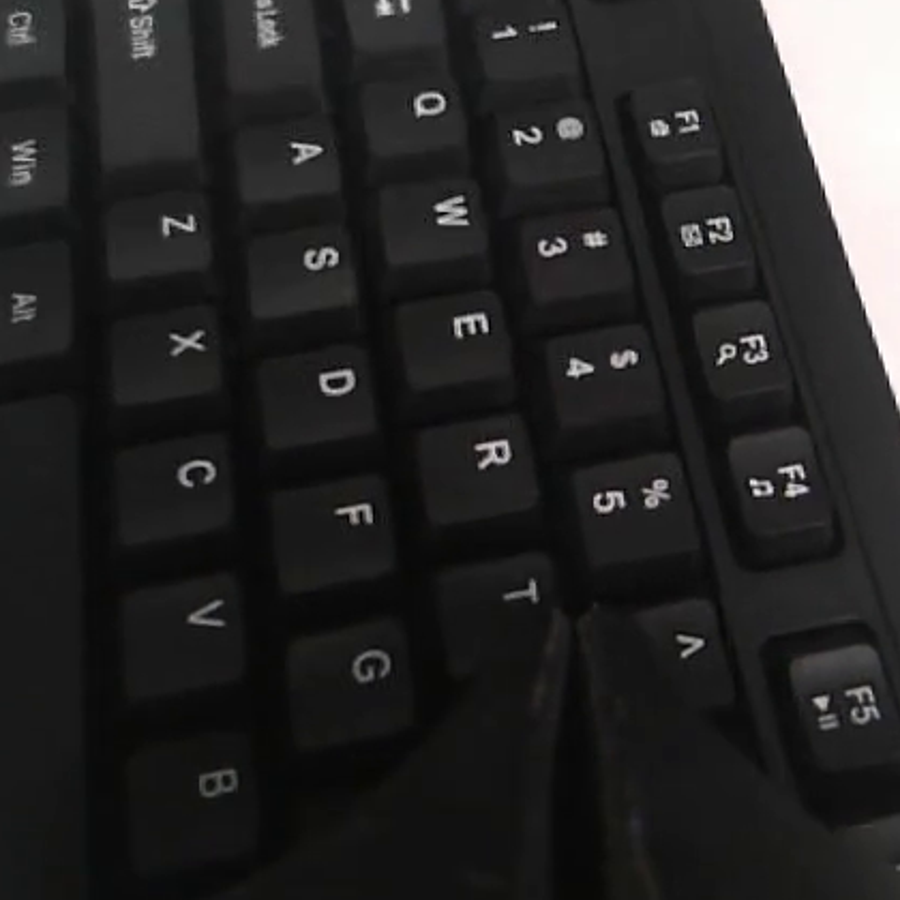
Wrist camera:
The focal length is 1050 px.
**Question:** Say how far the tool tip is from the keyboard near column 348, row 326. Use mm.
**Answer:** Distance is 63 mm.

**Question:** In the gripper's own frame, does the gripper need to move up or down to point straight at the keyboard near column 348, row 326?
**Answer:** It's up.

